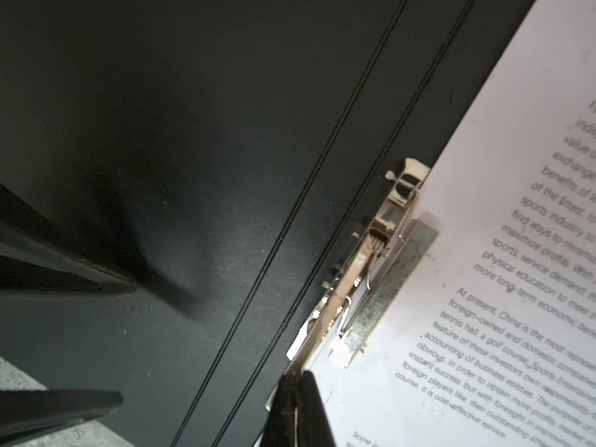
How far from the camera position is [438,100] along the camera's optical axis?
0.11 m

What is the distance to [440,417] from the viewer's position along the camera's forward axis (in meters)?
0.13

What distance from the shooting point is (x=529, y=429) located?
0.414 ft

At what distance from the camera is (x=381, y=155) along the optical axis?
11.3 cm

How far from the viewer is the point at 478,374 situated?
12.4 cm

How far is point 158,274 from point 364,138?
0.366 ft

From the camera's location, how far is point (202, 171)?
0.410 ft

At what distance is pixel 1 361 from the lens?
173 millimetres

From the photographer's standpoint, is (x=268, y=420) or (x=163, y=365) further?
(x=163, y=365)

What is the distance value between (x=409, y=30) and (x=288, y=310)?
114mm

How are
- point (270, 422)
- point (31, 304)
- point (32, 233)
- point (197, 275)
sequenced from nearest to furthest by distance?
point (270, 422) < point (32, 233) < point (197, 275) < point (31, 304)

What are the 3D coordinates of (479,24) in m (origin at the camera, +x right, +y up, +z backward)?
(0.061, 0.063, -0.099)

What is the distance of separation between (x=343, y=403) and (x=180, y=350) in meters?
0.09

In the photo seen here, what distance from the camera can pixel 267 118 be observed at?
0.380 ft

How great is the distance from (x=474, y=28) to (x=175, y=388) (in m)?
0.20

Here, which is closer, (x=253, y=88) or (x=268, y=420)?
(x=268, y=420)

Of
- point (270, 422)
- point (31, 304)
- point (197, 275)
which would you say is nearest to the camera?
point (270, 422)

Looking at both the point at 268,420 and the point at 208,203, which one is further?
the point at 208,203

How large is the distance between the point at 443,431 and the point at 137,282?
0.517ft

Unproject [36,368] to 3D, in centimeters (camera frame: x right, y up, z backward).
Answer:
(-15.5, -8.1, -16.7)

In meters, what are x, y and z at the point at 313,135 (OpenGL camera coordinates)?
(0.006, 0.033, -0.115)

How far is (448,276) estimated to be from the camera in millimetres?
116

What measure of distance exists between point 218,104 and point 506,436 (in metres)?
0.18
